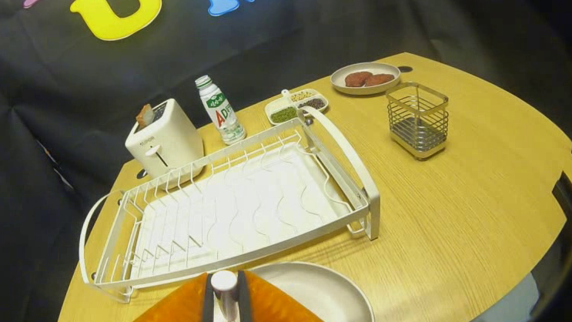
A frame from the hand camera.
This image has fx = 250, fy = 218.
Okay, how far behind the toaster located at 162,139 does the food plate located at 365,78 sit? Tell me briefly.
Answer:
Approximately 16.7 centimetres.
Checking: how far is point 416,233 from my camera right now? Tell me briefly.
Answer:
About 25.6 centimetres.
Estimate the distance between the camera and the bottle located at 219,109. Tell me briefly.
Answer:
53.8 centimetres from the camera.
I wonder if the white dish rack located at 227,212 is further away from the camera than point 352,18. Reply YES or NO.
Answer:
NO
